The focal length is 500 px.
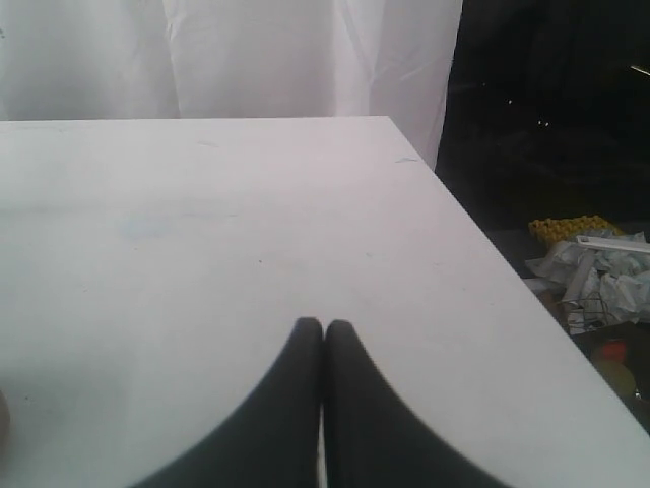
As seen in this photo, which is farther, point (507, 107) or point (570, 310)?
point (507, 107)

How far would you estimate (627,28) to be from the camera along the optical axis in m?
2.190

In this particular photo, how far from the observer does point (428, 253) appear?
0.464 meters

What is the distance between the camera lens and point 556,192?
6.523 feet

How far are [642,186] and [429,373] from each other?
7.110 feet

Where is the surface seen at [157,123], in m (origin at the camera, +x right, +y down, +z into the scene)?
(-0.232, -0.141, 0.706)

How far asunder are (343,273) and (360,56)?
48.2 centimetres

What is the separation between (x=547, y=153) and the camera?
229.1 centimetres

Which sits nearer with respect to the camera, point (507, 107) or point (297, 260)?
point (297, 260)

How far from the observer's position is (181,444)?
0.289m

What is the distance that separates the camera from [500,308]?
1.319 ft

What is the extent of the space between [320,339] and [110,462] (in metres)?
0.235

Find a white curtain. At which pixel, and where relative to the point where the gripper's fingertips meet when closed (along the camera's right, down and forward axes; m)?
(234, 56), offset (-0.136, -0.288, 0.649)

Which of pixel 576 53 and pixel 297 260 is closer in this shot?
pixel 297 260

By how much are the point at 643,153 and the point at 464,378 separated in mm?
2568

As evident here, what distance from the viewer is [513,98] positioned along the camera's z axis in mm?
2315

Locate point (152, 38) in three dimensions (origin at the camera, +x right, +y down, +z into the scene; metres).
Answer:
(-0.248, -0.270, 0.734)

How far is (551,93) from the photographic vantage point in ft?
7.622
